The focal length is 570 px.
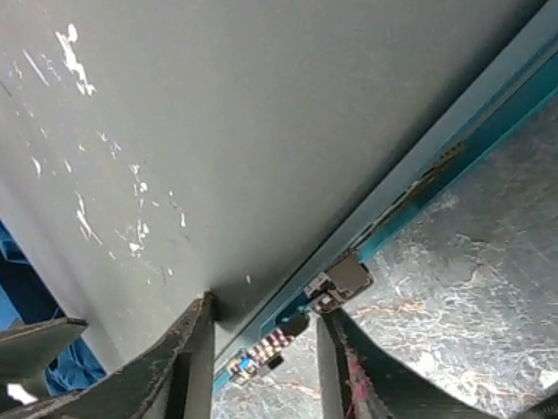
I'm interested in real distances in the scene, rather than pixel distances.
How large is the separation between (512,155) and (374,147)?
4.7cm

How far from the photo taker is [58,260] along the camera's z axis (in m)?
0.283

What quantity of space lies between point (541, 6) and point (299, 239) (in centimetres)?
5.9

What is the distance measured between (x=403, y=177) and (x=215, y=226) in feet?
0.191

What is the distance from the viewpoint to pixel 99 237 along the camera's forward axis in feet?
0.666

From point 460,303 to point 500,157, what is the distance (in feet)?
0.144

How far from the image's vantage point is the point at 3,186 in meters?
0.302

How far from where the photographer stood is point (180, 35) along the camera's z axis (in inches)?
3.94

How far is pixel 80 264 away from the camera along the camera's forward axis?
25.1 centimetres

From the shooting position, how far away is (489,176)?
4.61 inches

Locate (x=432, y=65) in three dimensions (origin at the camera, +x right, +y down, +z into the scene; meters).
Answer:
(0.017, -0.016, 0.064)

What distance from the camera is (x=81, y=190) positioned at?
19.3 centimetres

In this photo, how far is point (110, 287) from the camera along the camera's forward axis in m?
0.227

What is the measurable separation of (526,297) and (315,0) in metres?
0.085

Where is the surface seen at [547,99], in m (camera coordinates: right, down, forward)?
(0.046, -0.019, 0.099)

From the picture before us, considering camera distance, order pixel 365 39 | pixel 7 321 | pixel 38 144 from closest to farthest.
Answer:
1. pixel 365 39
2. pixel 38 144
3. pixel 7 321

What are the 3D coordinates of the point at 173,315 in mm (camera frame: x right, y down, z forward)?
(-34, 34, 180)

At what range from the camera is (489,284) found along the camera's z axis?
0.131 m

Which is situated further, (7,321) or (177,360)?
(7,321)

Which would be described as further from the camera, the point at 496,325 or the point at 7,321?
the point at 7,321

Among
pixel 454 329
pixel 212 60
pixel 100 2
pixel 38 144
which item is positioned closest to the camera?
pixel 212 60

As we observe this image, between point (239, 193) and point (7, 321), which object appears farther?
point (7, 321)

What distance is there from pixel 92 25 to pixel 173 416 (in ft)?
0.285
